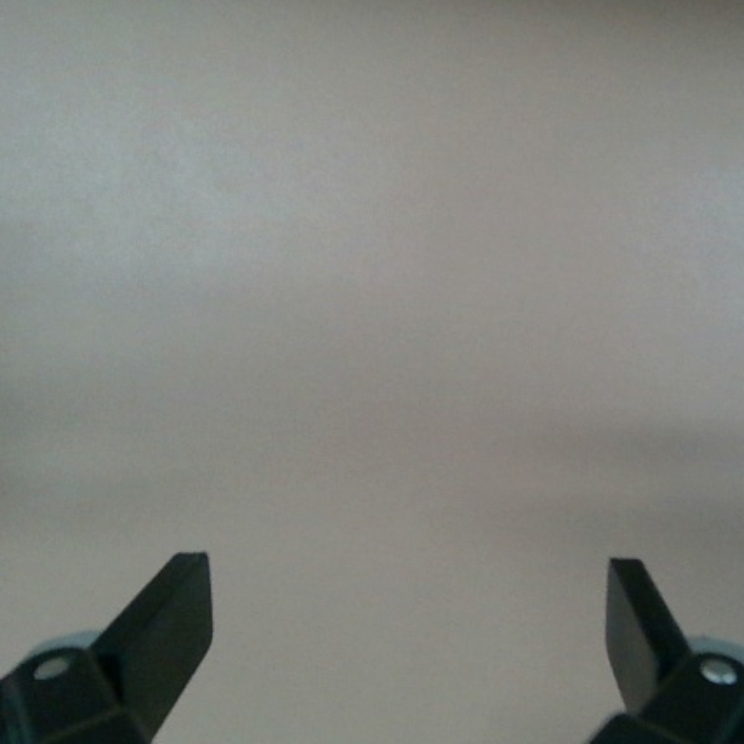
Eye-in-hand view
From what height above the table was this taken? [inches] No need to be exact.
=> 21 inches
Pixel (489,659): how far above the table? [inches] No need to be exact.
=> 0 inches
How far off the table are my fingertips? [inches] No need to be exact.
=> 15 inches
